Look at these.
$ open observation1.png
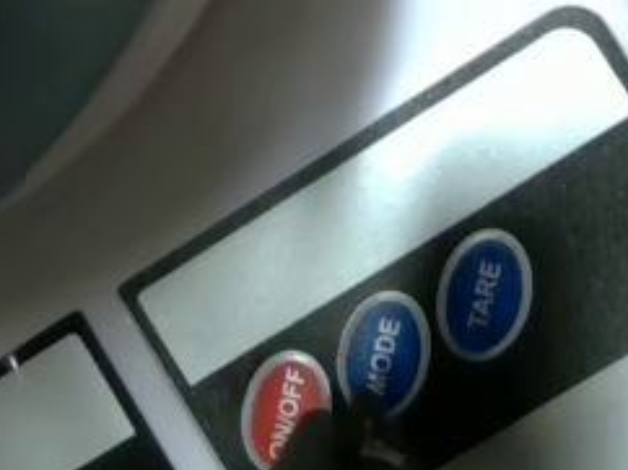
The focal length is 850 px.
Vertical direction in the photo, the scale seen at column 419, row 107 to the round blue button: down.
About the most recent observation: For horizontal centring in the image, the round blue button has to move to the left.
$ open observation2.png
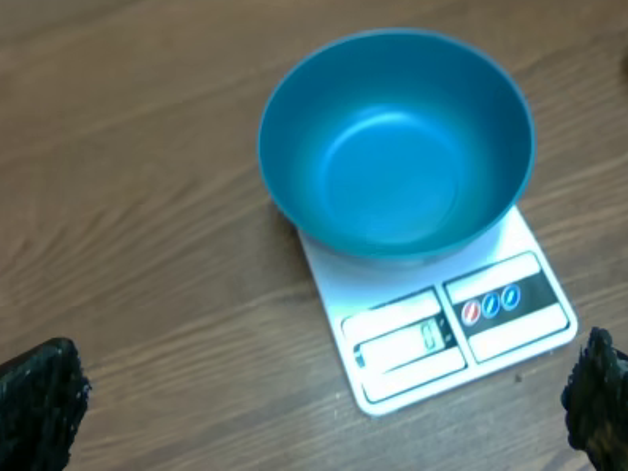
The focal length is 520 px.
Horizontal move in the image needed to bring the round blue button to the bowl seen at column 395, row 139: left.
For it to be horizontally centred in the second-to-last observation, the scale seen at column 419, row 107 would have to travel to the left.
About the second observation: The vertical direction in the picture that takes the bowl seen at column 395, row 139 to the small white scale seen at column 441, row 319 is down.
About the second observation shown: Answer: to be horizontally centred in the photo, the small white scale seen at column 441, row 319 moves left.
